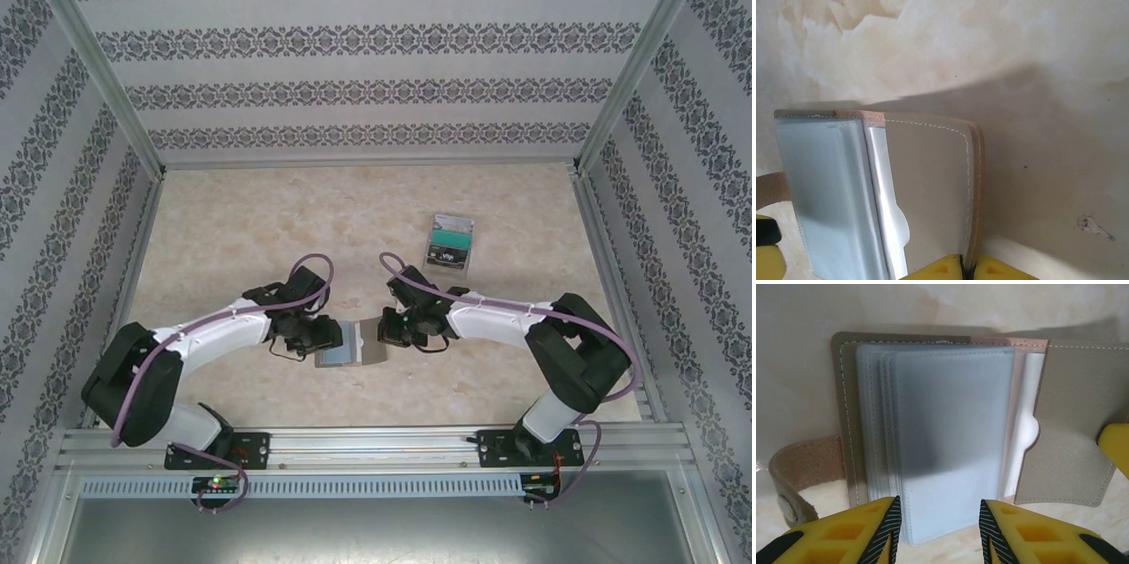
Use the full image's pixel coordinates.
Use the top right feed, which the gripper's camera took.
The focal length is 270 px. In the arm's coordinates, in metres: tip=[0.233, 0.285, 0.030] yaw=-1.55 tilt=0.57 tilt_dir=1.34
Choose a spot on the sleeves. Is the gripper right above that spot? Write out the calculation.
Sleeves: pixel (823, 192)
Where the gripper would land: (995, 241)
Error right in the image ≈ -0.088 m
Error up in the image ≈ 0.009 m
Image right, in the arm's axes = (cos(yaw), sin(yaw)) = (cos(-1.55), sin(-1.55)) = (0.021, -1.000)
Image up, in the arm's axes = (-sin(yaw), cos(yaw)) = (1.000, 0.021)
Move = error right × image right + error up × image up = -0.088 × (0.021, -1.000) + 0.009 × (1.000, 0.021) = (0.007, 0.088) m
New position = tip + move = (0.233, 0.285) + (0.007, 0.088) = (0.240, 0.373) m
Distance to move = √(0.007² + 0.088²) = 0.088 m
Lined up (within 0.02 m)? 0.088 ≥ 0.02, so no
